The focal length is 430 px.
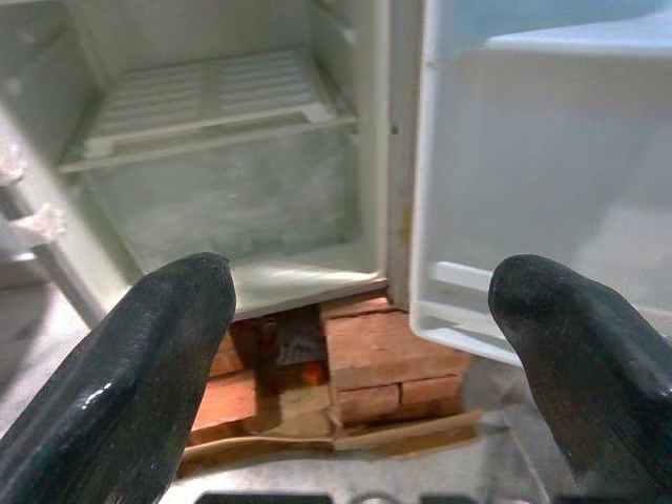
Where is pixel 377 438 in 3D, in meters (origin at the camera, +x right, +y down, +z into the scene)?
(0.063, 0.301, 0.670)

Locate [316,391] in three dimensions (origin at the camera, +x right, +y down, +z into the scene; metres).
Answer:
(-0.038, 0.261, 0.776)

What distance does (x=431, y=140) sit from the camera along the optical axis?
0.362 meters

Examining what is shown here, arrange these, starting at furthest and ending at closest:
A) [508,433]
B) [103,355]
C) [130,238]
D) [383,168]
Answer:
1. [508,433]
2. [130,238]
3. [383,168]
4. [103,355]

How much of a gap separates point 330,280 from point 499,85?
1.314 ft

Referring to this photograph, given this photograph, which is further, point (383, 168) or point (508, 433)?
point (508, 433)

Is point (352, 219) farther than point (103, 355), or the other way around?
point (352, 219)

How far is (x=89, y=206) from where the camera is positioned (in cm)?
55.2

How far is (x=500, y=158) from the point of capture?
36.4 centimetres

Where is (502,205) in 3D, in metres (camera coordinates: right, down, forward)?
(0.153, -0.040, 0.394)

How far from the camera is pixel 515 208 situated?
1.287 feet

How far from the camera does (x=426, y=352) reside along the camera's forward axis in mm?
614

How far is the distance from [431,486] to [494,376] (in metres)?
0.234

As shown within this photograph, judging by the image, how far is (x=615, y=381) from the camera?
2.45 inches

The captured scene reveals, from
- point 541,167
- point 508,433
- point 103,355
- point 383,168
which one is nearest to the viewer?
point 103,355

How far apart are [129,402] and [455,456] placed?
2.414 ft

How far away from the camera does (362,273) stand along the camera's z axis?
2.173 feet

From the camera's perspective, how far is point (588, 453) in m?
0.070

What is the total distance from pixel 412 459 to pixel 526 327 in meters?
0.686

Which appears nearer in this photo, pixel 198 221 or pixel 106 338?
pixel 106 338

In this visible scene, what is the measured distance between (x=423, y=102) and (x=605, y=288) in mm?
297

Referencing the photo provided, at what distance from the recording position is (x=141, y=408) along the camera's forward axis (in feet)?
0.199

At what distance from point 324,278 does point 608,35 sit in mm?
465
